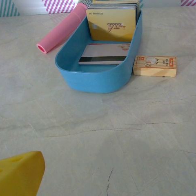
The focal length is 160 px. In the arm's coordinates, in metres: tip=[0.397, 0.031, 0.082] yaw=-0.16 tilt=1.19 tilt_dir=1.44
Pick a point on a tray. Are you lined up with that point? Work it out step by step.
Tray: pixel (98, 81)
Spot straight below the gripper: (128, 188)
Offset right in the image: about -0.033 m
Offset up in the image: about 0.111 m
Image right, in the arm's axes = (cos(yaw), sin(yaw)) = (cos(-0.16), sin(-0.16)) = (0.987, -0.159)
Image up, in the arm's axes = (-sin(yaw), cos(yaw)) = (0.159, 0.987)
Move = offset right * image right + offset up * image up = -0.033 * (0.987, -0.159) + 0.111 * (0.159, 0.987) = (-0.015, 0.115) m
Target = tip + move = (0.397, 0.031) + (-0.015, 0.115) = (0.382, 0.146) m
Length of the move = sqrt((-0.015)^2 + 0.115^2) = 0.116 m
Lined up (within 0.02 m)? 0.116 >= 0.02, so no
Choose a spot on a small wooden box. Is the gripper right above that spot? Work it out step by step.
Small wooden box: pixel (154, 65)
Spot straight below the gripper: (128, 188)
Offset right in the image: about 0.041 m
Offset up in the image: about 0.152 m
Image right, in the arm's axes = (cos(yaw), sin(yaw)) = (cos(-0.16), sin(-0.16)) = (0.987, -0.159)
Image up, in the arm's axes = (-sin(yaw), cos(yaw)) = (0.159, 0.987)
Move = offset right * image right + offset up * image up = 0.041 * (0.987, -0.159) + 0.152 * (0.159, 0.987) = (0.065, 0.144) m
Target = tip + move = (0.397, 0.031) + (0.065, 0.144) = (0.462, 0.175) m
Length of the move = sqrt(0.065^2 + 0.144^2) = 0.158 m
Lined up (within 0.02 m)? 0.158 >= 0.02, so no
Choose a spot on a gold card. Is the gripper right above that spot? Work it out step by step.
Gold card: pixel (111, 25)
Spot straight below the gripper: (128, 188)
Offset right in the image: about -0.021 m
Offset up in the image: about 0.245 m
Image right, in the arm's axes = (cos(yaw), sin(yaw)) = (cos(-0.16), sin(-0.16)) = (0.987, -0.159)
Image up, in the arm's axes = (-sin(yaw), cos(yaw)) = (0.159, 0.987)
Move = offset right * image right + offset up * image up = -0.021 * (0.987, -0.159) + 0.245 * (0.159, 0.987) = (0.018, 0.245) m
Target = tip + move = (0.397, 0.031) + (0.018, 0.245) = (0.415, 0.276) m
Length of the move = sqrt(0.018^2 + 0.245^2) = 0.246 m
Lined up (within 0.02 m)? 0.246 >= 0.02, so no
